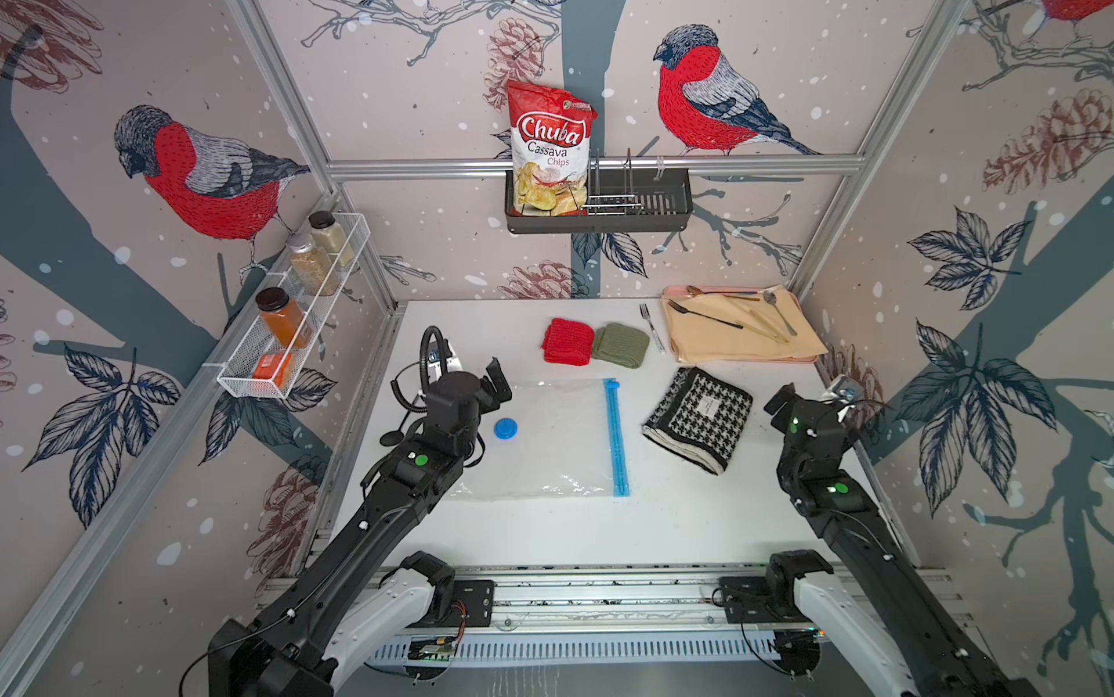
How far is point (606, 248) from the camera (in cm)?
118.3
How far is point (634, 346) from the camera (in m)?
1.081
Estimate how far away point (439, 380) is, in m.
0.574
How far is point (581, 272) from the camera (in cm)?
123.2
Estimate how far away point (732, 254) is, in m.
1.200
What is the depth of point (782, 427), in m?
0.737
